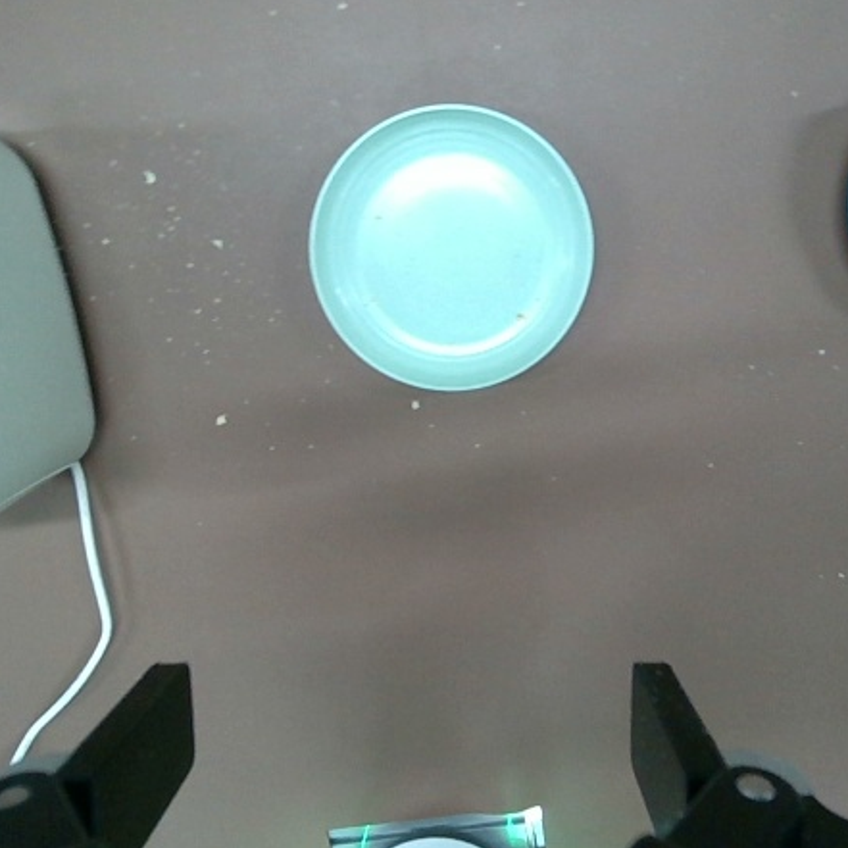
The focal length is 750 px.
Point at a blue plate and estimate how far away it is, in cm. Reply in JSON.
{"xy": [448, 224], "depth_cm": 53.7}
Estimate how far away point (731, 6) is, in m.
0.508
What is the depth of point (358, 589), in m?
0.617
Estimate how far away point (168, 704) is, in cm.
13.7
